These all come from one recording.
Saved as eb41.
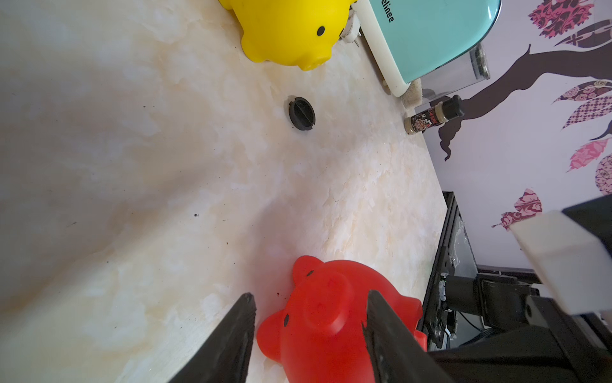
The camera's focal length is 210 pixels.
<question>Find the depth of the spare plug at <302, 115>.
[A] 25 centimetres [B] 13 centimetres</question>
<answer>[A]</answer>
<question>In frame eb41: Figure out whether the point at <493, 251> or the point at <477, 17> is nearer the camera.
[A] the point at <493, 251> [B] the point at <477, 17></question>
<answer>[B]</answer>
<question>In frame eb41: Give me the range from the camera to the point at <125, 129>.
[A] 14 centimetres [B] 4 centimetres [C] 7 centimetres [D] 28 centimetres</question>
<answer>[A]</answer>
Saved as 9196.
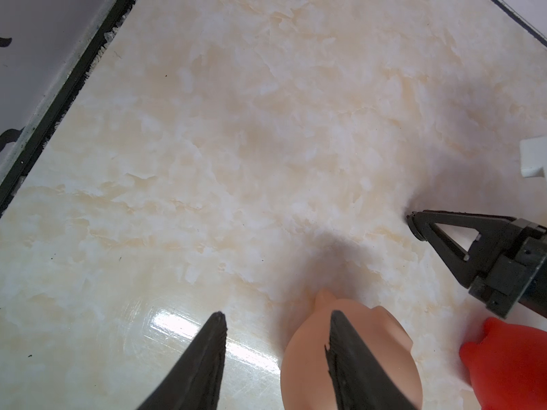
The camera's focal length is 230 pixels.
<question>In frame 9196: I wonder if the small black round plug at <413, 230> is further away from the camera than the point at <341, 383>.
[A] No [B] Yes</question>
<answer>[B]</answer>
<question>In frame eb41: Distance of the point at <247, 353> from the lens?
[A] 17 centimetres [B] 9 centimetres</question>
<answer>[B]</answer>
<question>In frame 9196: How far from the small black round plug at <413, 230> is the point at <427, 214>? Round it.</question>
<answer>3 centimetres</answer>
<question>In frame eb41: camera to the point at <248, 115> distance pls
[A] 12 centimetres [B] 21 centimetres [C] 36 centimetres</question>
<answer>[B]</answer>
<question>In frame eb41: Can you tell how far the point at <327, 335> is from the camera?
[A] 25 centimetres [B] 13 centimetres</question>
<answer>[B]</answer>
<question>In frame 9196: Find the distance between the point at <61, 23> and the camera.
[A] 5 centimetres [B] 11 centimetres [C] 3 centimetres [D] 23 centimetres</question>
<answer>[D]</answer>
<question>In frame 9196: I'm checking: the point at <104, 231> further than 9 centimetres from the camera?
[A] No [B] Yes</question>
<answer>[B]</answer>
